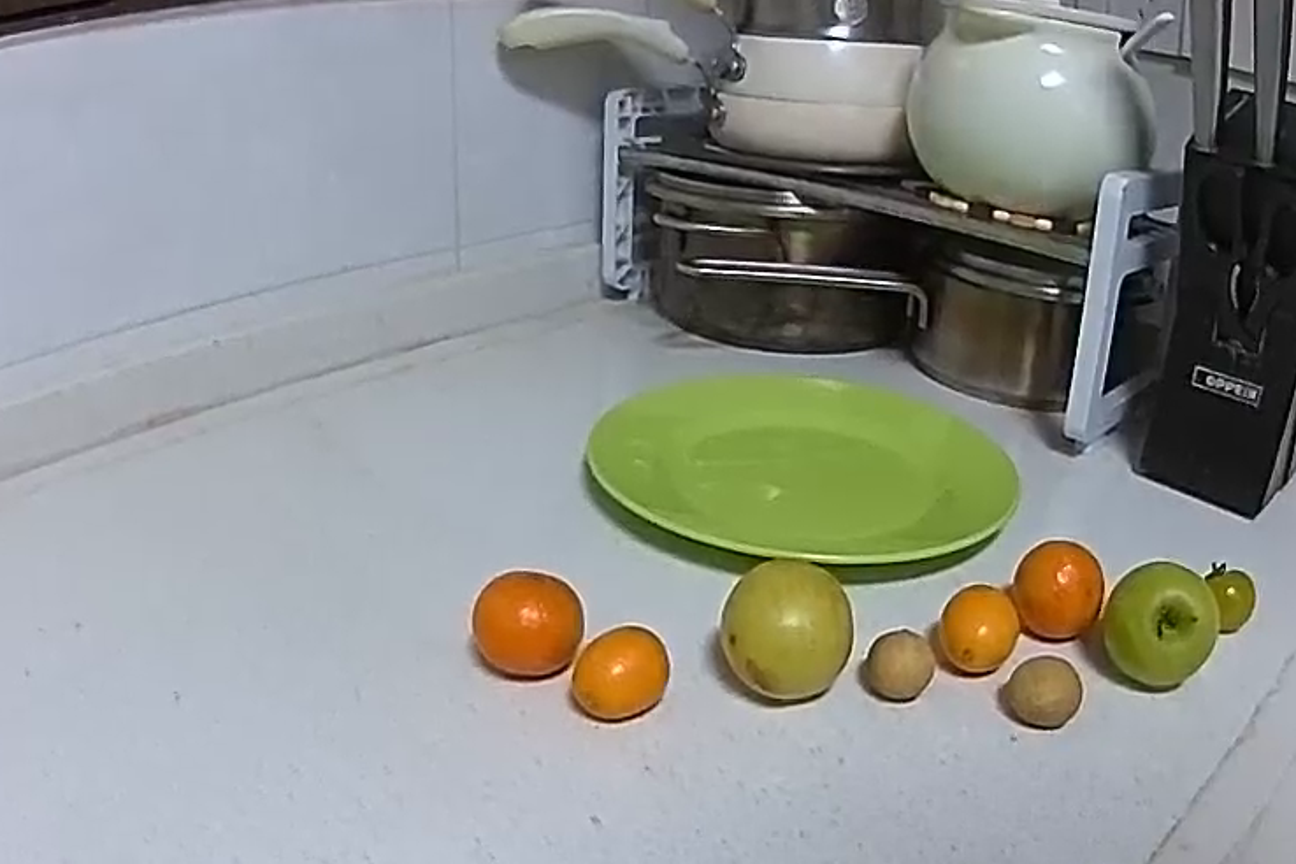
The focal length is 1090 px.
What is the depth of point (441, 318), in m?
0.748
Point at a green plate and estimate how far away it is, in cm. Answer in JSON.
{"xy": [801, 473], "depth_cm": 56.4}
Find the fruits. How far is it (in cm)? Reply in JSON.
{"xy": [792, 631], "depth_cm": 38.1}
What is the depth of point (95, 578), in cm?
47.2
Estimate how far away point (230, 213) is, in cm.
62.0
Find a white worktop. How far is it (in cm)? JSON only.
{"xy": [201, 808], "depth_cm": 34.6}
